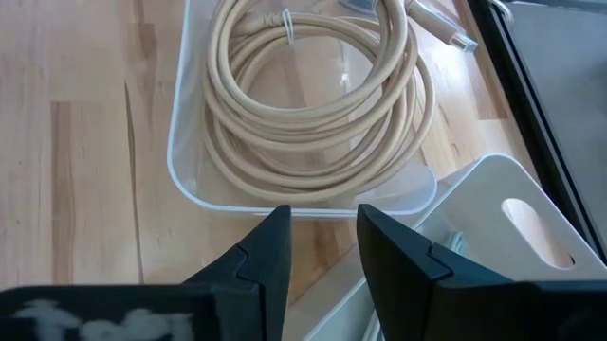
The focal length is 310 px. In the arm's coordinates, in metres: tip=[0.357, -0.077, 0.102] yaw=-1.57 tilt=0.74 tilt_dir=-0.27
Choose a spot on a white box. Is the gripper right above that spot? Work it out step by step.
White box: at (493, 218)
Where the gripper would land: (278, 250)
Error right in the picture ≈ 0.150 m
Error up in the picture ≈ 0.023 m
Picture right, in the arm's axes = (cos(yaw), sin(yaw)) = (cos(-1.57), sin(-1.57)) = (0.001, -1.000)
Picture up, in the arm's axes = (-sin(yaw), cos(yaw)) = (1.000, 0.001)
Move = error right × picture right + error up × picture up = 0.150 × (0.001, -1.000) + 0.023 × (1.000, 0.001) = (0.023, -0.150) m
Target = tip + move = (0.357, -0.077) + (0.023, -0.150) = (0.380, -0.227) m
Distance to move = √(0.023² + (-0.150)²) = 0.152 m
Lined up (within 0.02 m)? 0.152 ≥ 0.02, so no
